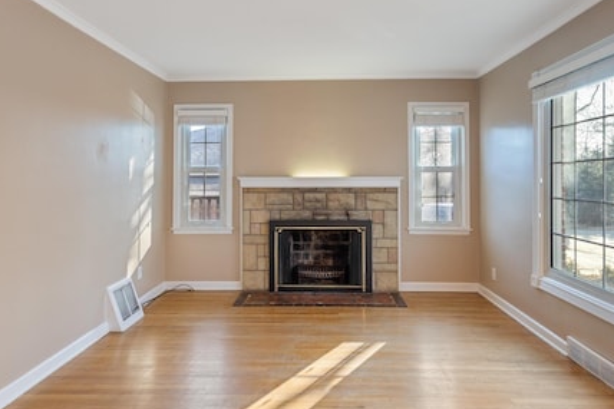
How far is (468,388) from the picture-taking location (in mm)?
2675

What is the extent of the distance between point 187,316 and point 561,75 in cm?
391

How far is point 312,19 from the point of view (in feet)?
9.62

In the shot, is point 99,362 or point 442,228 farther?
point 442,228

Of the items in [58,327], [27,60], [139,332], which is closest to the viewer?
[27,60]

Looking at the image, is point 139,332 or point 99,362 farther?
point 139,332

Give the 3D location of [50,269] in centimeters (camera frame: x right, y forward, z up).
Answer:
(-183, 284, -45)

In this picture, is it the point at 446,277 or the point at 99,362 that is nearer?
the point at 99,362

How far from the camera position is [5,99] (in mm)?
2323

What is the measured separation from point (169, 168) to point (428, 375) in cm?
360

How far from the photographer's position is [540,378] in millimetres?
2800

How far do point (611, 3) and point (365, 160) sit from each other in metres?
2.76

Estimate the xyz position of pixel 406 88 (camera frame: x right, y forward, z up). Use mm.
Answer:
(1214, 4694, 1431)

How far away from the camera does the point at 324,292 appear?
479 cm

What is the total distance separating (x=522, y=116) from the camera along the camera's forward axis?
3616 millimetres

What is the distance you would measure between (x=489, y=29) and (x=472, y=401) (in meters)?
2.82

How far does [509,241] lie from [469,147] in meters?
1.28

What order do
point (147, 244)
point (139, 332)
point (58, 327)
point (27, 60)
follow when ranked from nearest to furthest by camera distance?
point (27, 60) < point (58, 327) < point (139, 332) < point (147, 244)

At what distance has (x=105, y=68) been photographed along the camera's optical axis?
340cm

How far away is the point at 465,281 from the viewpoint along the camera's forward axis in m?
4.83

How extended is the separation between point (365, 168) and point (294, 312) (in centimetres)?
187

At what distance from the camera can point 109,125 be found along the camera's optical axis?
138 inches

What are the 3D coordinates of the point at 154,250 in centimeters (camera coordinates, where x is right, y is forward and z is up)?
(-176, 457, -51)
